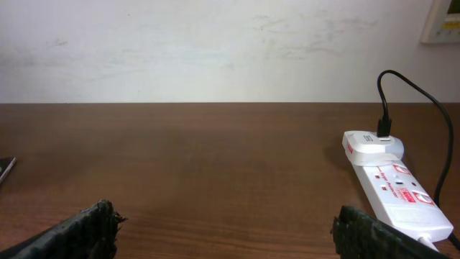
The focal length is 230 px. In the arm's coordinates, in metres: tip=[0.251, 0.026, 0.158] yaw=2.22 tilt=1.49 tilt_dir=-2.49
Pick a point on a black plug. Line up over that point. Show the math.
Black plug: pixel (384, 126)
Spot straight below the gripper: below the picture
Error right in the picture ≈ 0.217 m
Error up in the picture ≈ 0.227 m
Picture right, in the arm's axes = (cos(yaw), sin(yaw)) = (cos(2.22), sin(2.22)) = (-0.605, 0.797)
Picture up, in the arm's axes = (-sin(yaw), cos(yaw)) = (-0.797, -0.605)
Move = error right * picture right + error up * picture up = 0.217 * (-0.605, 0.797) + 0.227 * (-0.797, -0.605) = (-0.312, 0.036) m
New position = tip + move = (0.251, 0.026) + (-0.312, 0.036) = (-0.061, 0.062) m
Distance to move = sqrt((-0.312)^2 + 0.036^2) = 0.314 m
Lined up before moving (within 0.02 m)? 0.314 >= 0.02, so no
